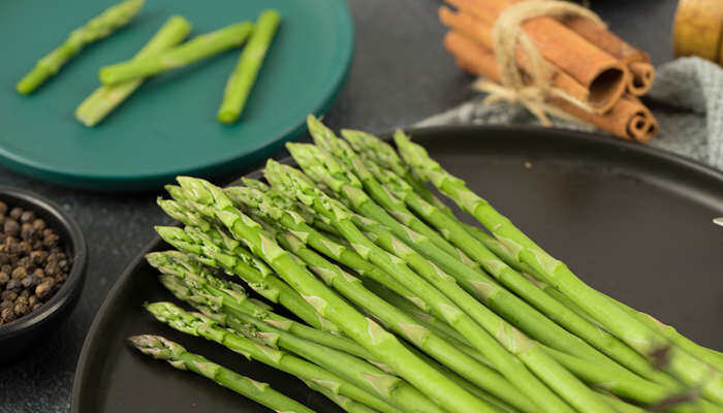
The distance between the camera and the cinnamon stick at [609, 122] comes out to 464mm.
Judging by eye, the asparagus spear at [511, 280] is 354mm from the camera.
